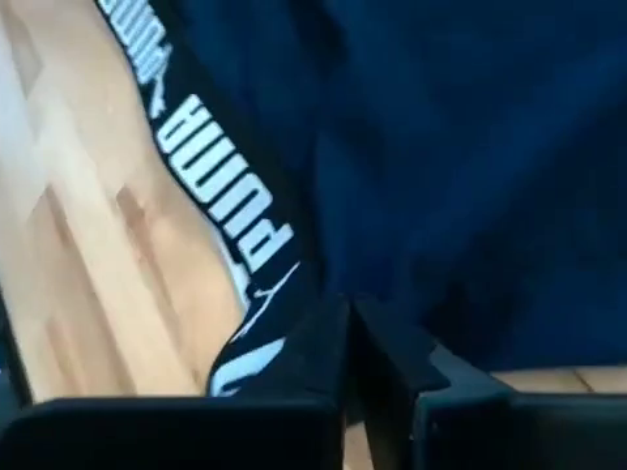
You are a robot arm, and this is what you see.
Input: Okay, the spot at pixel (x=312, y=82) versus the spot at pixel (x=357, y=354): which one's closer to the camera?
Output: The spot at pixel (x=357, y=354).
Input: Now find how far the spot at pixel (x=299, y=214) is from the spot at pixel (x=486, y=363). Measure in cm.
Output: Approximately 8.1 centimetres.
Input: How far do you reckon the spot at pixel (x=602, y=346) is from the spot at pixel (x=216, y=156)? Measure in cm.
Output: Approximately 15.4 centimetres.
